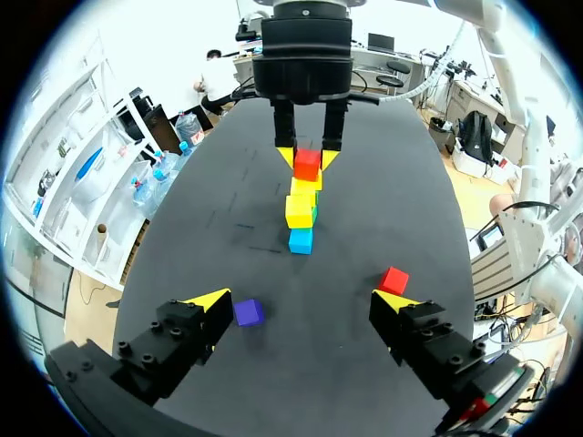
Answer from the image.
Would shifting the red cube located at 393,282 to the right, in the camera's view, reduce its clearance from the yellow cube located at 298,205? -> No.
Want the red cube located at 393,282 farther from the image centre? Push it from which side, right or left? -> Left.
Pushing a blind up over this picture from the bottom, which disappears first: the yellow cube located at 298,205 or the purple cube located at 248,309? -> The purple cube.
